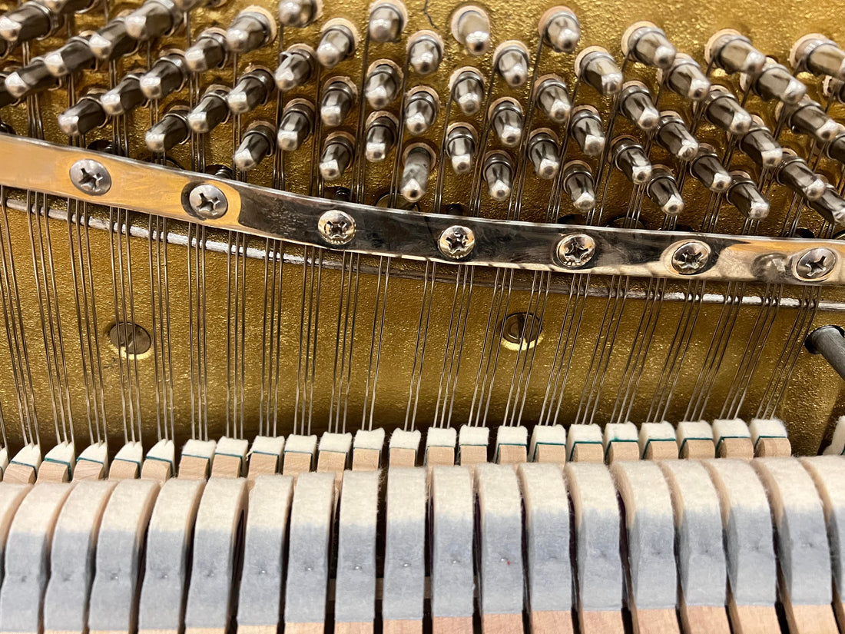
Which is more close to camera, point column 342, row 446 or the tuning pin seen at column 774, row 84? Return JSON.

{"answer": "tuning pin seen at column 774, row 84"}

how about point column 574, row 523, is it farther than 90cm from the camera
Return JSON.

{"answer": false}

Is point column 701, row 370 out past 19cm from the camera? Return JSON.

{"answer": true}

